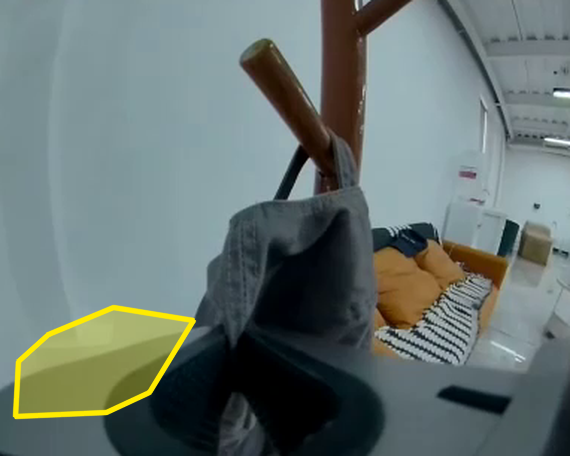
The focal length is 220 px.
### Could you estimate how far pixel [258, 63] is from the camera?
0.089 metres

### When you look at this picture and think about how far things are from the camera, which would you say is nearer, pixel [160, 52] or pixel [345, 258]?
pixel [345, 258]

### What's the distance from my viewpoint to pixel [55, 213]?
0.388 metres

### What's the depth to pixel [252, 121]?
0.672 metres

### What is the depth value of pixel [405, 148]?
1.245 metres

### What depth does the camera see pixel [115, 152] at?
0.453 metres

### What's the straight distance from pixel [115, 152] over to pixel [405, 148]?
1.408 metres

